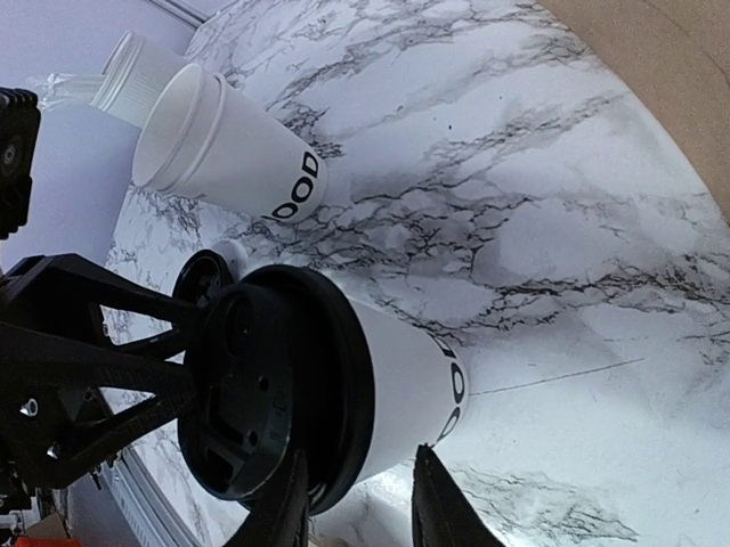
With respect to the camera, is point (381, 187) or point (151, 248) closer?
point (381, 187)

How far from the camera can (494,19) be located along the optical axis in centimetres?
23.2

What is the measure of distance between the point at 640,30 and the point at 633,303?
0.126 m

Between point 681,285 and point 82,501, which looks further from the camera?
point 82,501

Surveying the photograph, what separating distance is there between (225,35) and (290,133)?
0.425 m

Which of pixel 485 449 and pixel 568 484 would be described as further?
pixel 485 449

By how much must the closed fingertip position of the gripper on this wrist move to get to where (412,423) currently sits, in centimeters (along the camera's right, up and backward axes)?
(1.8, 0.1, -3.1)

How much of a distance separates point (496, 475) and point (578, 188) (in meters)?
0.153

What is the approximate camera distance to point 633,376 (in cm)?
14.4

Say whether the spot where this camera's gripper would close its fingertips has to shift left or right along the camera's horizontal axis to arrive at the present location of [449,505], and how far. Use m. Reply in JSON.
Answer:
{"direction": "right", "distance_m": 0.017}

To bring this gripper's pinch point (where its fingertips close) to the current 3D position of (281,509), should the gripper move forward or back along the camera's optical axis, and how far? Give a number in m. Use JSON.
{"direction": "back", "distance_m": 0.027}

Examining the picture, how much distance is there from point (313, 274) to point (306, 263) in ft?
0.560

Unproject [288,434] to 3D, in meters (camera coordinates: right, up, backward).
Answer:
(-0.017, -0.042, -0.094)

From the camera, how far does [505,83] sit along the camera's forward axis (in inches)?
8.58

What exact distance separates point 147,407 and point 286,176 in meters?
0.181

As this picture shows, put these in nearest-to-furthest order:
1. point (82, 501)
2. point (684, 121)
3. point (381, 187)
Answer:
point (684, 121) < point (381, 187) < point (82, 501)

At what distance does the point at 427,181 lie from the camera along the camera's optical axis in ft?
0.787

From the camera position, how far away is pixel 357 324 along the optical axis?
11.0 cm

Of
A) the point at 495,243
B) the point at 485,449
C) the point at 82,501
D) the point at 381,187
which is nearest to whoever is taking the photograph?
the point at 485,449

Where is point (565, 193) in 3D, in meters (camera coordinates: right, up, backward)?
(0.109, 0.040, -0.183)

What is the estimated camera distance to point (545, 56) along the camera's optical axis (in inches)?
8.00

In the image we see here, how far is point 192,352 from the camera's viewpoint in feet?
0.459

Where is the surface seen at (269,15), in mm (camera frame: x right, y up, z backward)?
(-118, 349, -453)

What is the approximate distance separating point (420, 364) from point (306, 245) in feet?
0.568

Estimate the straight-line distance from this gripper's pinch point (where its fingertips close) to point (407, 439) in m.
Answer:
0.036

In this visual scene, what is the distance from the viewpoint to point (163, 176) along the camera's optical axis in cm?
20.3

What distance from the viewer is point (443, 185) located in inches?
9.13
